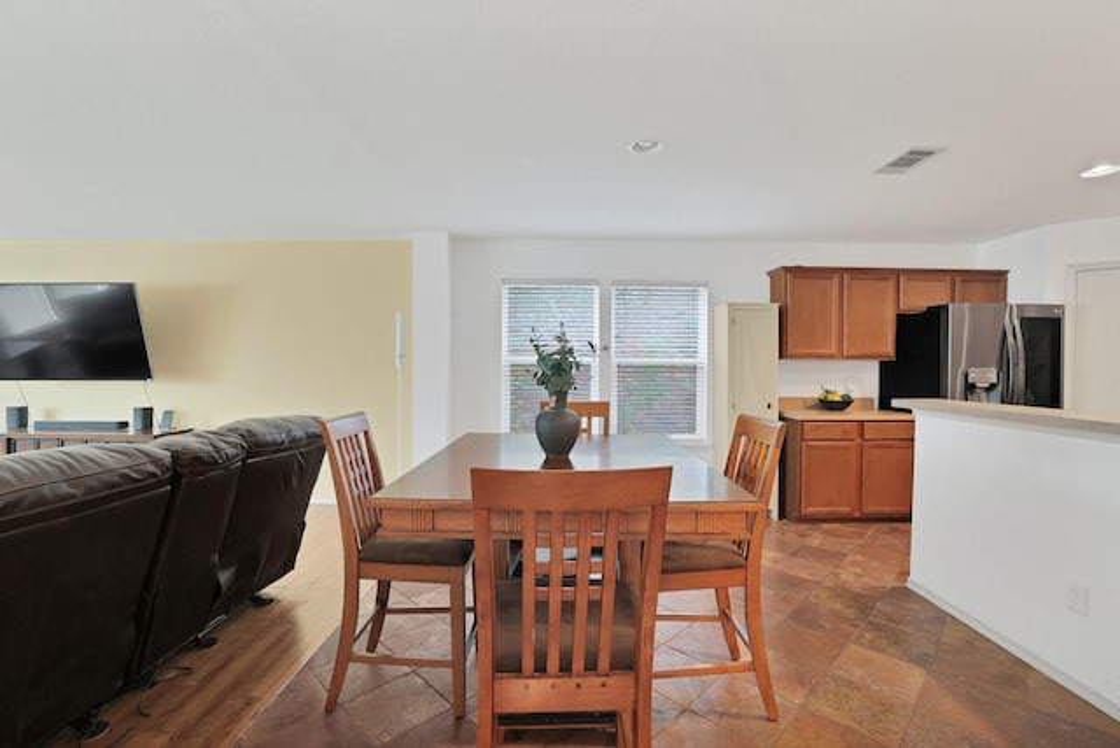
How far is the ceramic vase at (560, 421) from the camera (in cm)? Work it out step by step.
Endpoints: (558, 392), (558, 459)
Actual size: about 27.0 cm
Size in the image = 459 - 392 = 67 px
Focal length: about 520 px
Distance from the camera = focal length * actual size / size in the image = 520 * 27.0 / 67 = 209.6 cm
